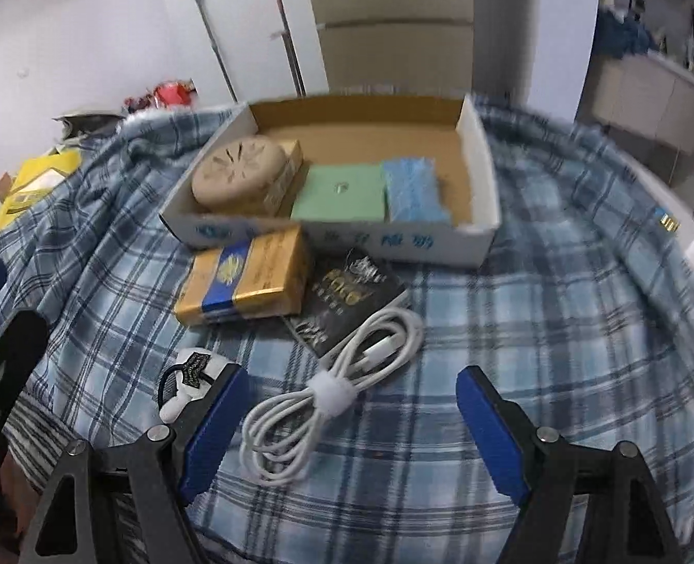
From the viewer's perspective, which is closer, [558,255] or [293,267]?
[293,267]

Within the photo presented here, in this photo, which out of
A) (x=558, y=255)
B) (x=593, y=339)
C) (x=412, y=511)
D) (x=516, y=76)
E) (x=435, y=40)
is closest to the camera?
(x=412, y=511)

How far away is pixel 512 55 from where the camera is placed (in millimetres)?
952

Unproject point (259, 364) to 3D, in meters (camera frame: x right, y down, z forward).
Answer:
(-0.052, 0.048, 0.179)

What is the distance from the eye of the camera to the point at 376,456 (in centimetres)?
14.4

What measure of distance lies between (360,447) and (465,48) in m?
1.134

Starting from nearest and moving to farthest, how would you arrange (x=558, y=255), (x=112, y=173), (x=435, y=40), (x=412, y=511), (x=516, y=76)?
1. (x=412, y=511)
2. (x=558, y=255)
3. (x=112, y=173)
4. (x=435, y=40)
5. (x=516, y=76)

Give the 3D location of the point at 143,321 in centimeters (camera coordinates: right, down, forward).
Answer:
(-15.8, 3.0, 21.0)

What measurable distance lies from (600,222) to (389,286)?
7.18 inches

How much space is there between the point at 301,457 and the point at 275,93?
1.799 meters

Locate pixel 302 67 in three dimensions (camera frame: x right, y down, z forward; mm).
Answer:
(-194, -926, 1137)

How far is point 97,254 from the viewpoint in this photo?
0.234 meters

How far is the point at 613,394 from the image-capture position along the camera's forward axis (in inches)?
5.26

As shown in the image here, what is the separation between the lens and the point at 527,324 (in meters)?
0.171

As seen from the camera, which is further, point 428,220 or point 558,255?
point 558,255

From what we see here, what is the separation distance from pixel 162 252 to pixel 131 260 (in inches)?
1.57

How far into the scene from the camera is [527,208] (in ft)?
0.727

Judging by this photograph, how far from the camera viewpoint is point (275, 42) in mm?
1234

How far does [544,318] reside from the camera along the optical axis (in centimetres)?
17.1

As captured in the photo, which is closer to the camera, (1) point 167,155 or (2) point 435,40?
(1) point 167,155

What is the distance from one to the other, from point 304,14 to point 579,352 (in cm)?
138.7

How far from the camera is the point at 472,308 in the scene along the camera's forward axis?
7.22 inches

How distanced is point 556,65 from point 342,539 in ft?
4.495
